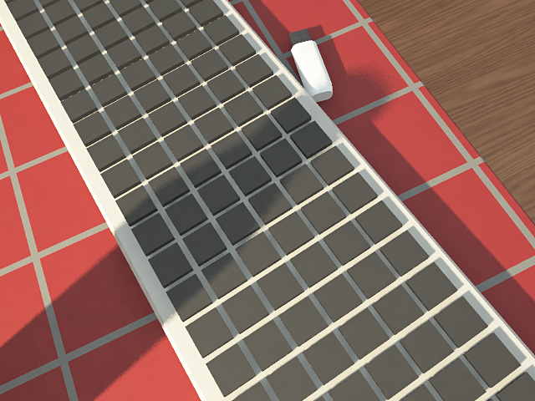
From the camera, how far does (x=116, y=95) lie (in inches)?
10.85

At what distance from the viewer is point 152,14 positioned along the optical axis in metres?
0.30

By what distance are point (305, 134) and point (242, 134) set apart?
34 millimetres

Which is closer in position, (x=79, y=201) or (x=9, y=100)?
(x=79, y=201)

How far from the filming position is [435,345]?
206mm

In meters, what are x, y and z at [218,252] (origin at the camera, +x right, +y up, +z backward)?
(-0.023, -0.025, -0.232)

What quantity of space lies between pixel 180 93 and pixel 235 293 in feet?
0.40

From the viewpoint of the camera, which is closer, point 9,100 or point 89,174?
point 89,174

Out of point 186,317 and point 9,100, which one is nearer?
point 186,317

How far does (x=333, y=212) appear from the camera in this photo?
9.26 inches

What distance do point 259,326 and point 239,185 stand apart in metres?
0.07

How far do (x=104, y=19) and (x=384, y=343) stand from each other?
0.25m

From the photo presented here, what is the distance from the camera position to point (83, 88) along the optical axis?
282 mm

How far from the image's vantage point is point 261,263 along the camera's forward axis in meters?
0.23

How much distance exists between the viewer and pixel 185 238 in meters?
0.23

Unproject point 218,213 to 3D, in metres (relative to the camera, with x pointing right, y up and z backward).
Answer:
(-0.025, -0.007, -0.243)

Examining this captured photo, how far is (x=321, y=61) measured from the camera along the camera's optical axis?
28.5cm

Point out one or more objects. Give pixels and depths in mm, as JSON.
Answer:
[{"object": "plug", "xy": [310, 66], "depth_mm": 283}]
